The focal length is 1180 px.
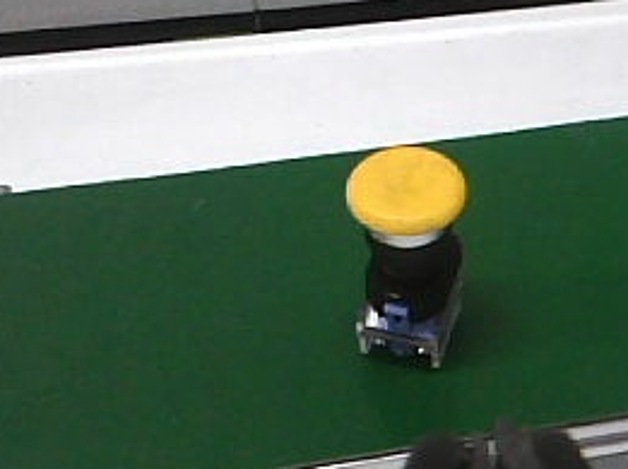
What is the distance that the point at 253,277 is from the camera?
0.447 meters

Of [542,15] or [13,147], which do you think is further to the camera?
[542,15]

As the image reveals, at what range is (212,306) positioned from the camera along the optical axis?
1.440 feet

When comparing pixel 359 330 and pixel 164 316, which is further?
pixel 164 316

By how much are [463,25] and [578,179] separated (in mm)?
210

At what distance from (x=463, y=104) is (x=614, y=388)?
0.246 meters

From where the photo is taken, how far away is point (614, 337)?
411 mm

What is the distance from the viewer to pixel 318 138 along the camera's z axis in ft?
1.967

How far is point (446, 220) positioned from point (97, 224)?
0.170 metres

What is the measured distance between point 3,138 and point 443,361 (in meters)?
0.299

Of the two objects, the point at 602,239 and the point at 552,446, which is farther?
the point at 602,239

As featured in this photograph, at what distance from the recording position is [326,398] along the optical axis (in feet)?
1.332

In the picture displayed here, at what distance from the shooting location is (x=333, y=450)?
1.281 feet

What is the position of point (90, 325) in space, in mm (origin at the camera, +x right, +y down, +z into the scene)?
(-79, 33, 438)

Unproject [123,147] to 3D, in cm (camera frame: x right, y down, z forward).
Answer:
(-9.2, -4.3, 60.5)

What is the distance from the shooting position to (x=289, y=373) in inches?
16.30

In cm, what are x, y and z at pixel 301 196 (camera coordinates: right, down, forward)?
(-0.5, -1.5, 47.5)

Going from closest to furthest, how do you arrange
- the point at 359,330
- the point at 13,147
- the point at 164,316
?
the point at 359,330 < the point at 164,316 < the point at 13,147

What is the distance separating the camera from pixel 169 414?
0.407m

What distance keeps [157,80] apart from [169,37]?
41 millimetres

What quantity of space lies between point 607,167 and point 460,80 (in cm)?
16.6

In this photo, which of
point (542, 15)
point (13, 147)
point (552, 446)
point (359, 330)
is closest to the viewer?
point (552, 446)

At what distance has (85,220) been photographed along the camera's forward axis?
1.559 feet
